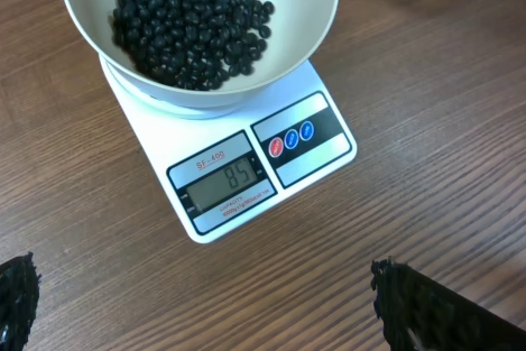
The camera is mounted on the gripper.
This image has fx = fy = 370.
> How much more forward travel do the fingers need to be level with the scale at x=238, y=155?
18 cm
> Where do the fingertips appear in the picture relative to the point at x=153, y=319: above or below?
above
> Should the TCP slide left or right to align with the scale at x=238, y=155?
right
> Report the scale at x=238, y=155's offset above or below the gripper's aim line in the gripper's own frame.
down by 5 cm
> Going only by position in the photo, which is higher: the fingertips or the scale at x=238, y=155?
the scale at x=238, y=155
